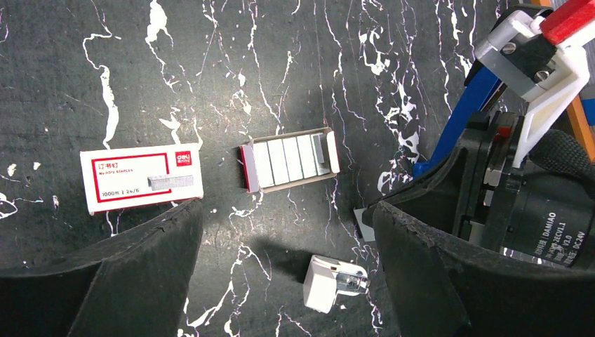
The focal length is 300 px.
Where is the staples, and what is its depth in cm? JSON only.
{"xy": [291, 160], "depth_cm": 24.5}
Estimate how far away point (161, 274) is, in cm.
10.3
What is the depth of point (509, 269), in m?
0.066
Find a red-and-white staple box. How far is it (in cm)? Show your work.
Pixel: (140, 178)
Endpoints: (139, 147), (147, 205)
Size in pixels = sqrt((147 - 139)^2 + (205 - 147)^2) = 59 px
Actual size ≈ 3.7 cm
Depth = focal length * actual size / size in pixels = 300 * 3.7 / 59 = 18.8 cm
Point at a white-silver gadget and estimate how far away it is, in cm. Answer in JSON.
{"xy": [334, 283], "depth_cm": 19.3}
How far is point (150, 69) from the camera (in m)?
0.205
